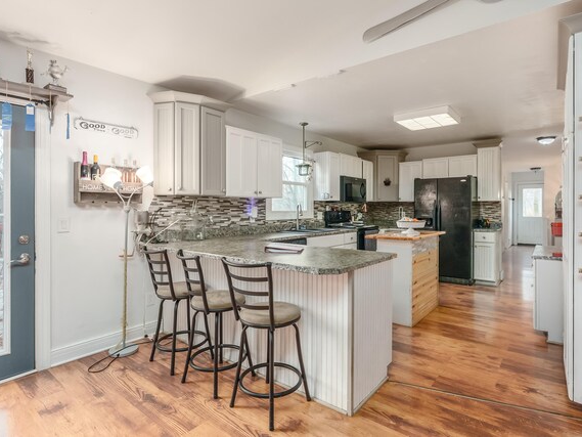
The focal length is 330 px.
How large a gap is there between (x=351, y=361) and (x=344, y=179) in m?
3.86

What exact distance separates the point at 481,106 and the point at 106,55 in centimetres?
399

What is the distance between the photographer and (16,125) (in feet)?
8.45

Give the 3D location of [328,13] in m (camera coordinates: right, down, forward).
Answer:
(0.26, -1.39, 2.21)

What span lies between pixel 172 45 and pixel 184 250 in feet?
5.38

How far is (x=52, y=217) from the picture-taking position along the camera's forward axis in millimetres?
2753

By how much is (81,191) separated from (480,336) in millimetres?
3895

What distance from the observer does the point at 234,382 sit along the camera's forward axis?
7.35 ft

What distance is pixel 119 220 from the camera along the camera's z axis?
3145 millimetres

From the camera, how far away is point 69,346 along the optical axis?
283 cm

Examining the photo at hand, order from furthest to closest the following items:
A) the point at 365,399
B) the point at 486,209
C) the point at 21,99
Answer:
1. the point at 486,209
2. the point at 21,99
3. the point at 365,399

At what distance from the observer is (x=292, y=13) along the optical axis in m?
2.21

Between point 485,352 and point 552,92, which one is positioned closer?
point 485,352

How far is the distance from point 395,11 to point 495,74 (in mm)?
1408

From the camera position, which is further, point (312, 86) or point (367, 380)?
point (312, 86)

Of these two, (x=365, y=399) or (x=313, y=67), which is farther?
(x=313, y=67)

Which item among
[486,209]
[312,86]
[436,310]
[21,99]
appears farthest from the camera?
[486,209]

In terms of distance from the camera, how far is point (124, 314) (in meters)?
2.93

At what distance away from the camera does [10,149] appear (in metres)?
2.56

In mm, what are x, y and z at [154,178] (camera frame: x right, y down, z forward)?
(-1352, -398, 3328)

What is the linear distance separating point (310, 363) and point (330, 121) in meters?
3.46

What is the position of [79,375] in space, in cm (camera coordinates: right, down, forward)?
(-162, 120, 259)

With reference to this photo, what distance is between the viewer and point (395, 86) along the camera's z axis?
3298mm
